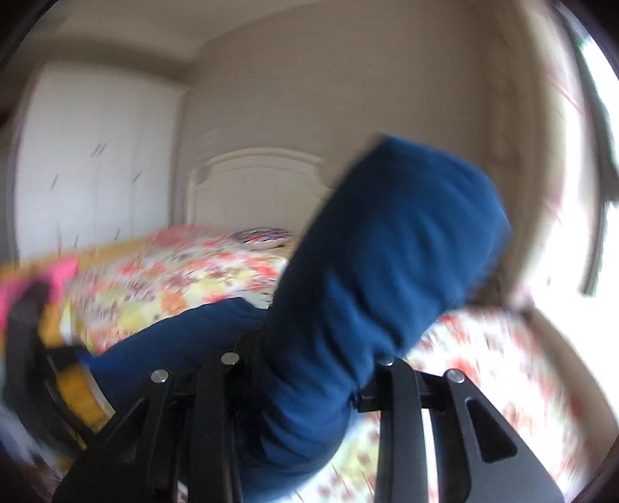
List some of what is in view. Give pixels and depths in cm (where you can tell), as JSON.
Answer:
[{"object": "white wardrobe", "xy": [88, 154]}, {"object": "pink cloth", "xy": [58, 271]}, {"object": "bright window", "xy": [605, 84]}, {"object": "jacket", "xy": [379, 255], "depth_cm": 7.2}, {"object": "white headboard", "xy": [255, 182], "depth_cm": 161.6}]

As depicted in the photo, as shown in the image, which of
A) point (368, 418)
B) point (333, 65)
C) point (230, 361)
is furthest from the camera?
point (333, 65)

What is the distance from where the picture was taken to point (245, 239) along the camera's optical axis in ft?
3.992

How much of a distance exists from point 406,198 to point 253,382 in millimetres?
81

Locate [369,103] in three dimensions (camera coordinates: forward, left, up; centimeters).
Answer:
(121.7, -37.0, 91.7)

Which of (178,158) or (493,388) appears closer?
(493,388)

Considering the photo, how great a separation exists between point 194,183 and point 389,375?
2244 mm

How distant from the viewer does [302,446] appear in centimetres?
7.3

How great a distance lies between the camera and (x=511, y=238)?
673 millimetres

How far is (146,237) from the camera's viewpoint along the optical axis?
5.013 feet

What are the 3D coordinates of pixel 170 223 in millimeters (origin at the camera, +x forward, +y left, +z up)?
(2245, 1472, 337)

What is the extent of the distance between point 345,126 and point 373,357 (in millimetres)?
1497

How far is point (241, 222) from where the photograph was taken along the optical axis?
5.675 ft

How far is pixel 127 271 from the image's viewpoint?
467 mm

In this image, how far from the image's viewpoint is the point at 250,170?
5.315 feet

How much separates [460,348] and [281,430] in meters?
0.442

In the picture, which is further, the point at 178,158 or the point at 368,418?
the point at 178,158

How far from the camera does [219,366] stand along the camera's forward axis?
0.240ft
